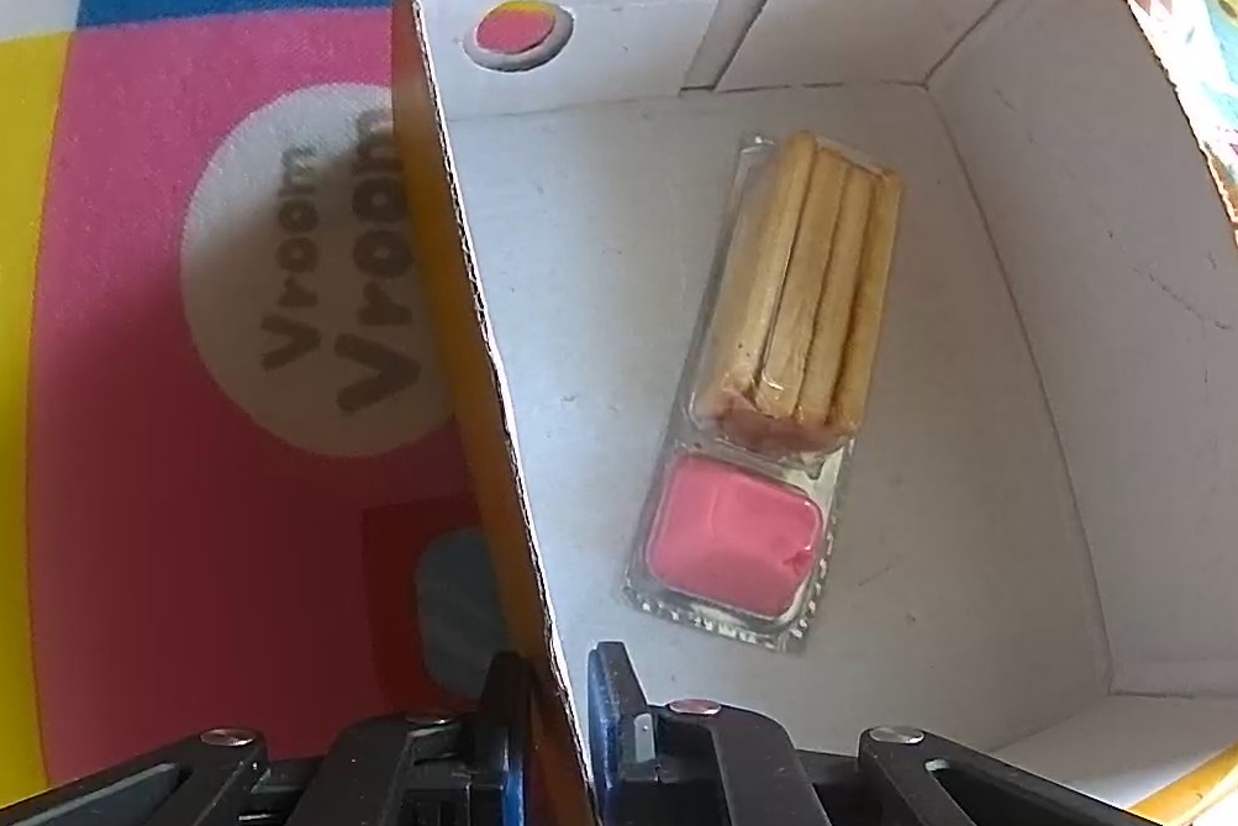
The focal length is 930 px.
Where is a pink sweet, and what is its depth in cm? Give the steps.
Position in the image: (736, 537)
Opposite edges: (714, 602), (755, 475)
Size in the image = √((755 − 714)² + (602 − 475)²) = 133 px
True size ≈ 2.8 cm
Distance = focal length × true size / size in the image = 930 × 2.8 / 133 = 19.6 cm
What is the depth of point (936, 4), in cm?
18.3
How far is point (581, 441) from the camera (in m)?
0.198
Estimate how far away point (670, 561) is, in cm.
19.2
